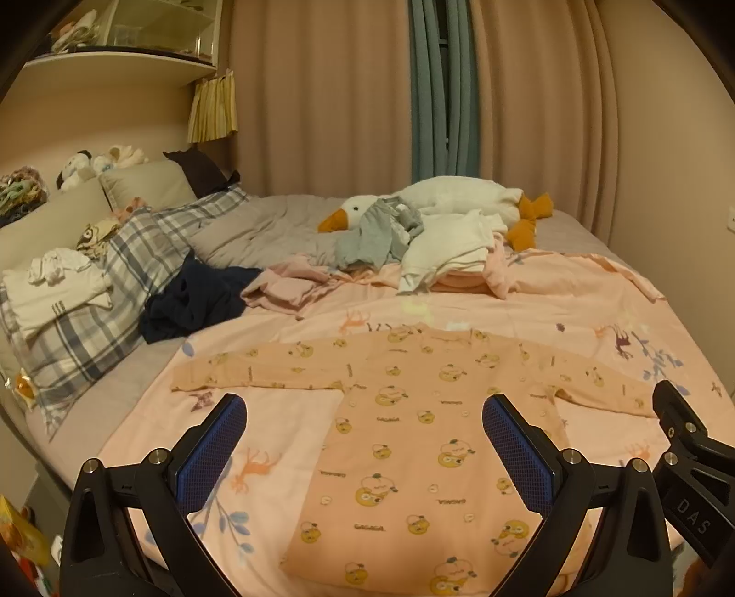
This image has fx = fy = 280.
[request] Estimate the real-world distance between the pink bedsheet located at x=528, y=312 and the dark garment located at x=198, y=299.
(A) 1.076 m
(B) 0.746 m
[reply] B
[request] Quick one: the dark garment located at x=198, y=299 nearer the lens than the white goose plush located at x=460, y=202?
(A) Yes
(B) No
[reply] A
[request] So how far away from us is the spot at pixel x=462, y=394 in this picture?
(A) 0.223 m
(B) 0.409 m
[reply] B
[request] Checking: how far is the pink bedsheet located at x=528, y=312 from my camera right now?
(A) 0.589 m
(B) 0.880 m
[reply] A
